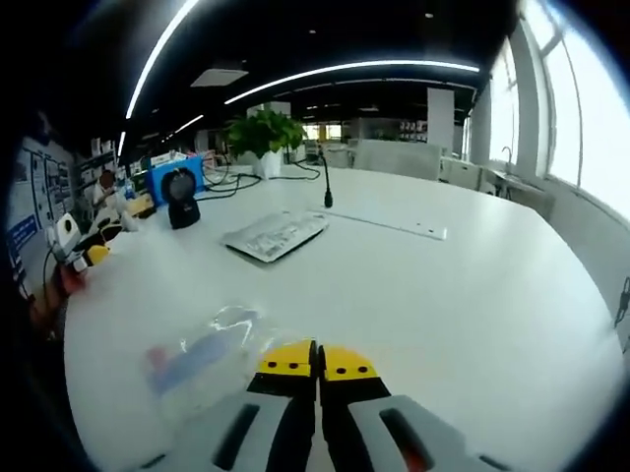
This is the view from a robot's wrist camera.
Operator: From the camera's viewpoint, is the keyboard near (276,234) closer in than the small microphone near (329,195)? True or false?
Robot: true
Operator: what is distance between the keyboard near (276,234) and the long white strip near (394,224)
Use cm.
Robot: 21.7 cm
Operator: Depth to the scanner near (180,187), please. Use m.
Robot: 0.378 m
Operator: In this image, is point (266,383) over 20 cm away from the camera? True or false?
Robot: false
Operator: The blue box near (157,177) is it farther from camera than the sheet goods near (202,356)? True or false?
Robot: true
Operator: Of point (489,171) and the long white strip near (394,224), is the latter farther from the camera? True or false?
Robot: false
